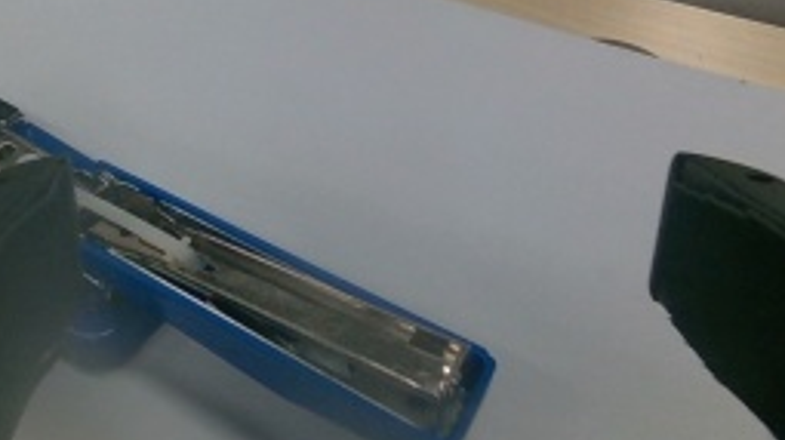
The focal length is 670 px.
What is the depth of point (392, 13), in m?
0.305
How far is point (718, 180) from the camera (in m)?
0.084
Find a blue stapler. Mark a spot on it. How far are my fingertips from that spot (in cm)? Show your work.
Where the fingertips would meet: at (359, 179), depth ≈ 11.2 cm
Blue stapler: at (349, 355), depth ≈ 13.2 cm
Forward = object depth - fingertip depth = 13.2 - 11.2 = 2.0 cm
Right of the fingertips ≈ 0.0 cm
Down from the fingertips ≈ 3.6 cm
Distance = √(forward² + right² + down²) = √(2.0² + 0.0² + 3.6²) = 4.1 cm
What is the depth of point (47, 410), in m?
0.160
